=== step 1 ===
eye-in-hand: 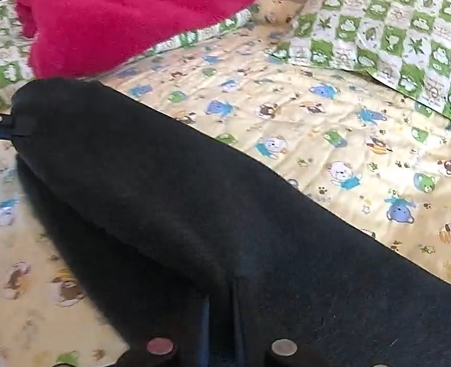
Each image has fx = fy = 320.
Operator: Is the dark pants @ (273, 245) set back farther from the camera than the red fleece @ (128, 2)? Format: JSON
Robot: {"value": false}
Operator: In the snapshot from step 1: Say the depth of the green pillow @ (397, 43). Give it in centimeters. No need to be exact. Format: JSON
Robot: {"value_cm": 36}
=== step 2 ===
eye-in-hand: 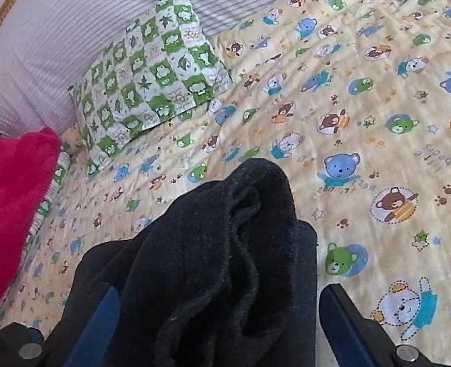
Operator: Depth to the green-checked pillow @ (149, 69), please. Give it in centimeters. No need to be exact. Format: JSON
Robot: {"value_cm": 48}
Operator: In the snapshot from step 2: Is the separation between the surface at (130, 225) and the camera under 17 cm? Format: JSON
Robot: {"value": false}
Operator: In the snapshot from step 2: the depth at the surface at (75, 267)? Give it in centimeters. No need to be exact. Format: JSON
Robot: {"value_cm": 41}
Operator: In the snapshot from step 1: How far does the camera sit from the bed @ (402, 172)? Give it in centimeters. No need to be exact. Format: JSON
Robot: {"value_cm": 28}
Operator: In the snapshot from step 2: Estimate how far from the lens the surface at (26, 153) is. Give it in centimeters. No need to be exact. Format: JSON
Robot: {"value_cm": 62}
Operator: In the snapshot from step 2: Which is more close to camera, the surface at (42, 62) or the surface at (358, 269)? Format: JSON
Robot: {"value": "surface at (358, 269)"}
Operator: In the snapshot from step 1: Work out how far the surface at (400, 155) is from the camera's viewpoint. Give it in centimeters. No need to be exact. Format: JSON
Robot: {"value_cm": 29}
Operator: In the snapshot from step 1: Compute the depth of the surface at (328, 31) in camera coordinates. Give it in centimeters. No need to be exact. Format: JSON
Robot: {"value_cm": 42}
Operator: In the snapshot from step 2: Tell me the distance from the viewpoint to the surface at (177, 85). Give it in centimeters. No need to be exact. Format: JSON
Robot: {"value_cm": 47}
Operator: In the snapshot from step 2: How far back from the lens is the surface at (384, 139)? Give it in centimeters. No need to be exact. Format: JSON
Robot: {"value_cm": 21}
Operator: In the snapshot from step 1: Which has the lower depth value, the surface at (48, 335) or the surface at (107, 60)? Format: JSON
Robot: {"value": "surface at (48, 335)"}
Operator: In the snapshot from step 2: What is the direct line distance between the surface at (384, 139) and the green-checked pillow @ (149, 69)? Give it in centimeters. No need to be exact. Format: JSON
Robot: {"value_cm": 38}
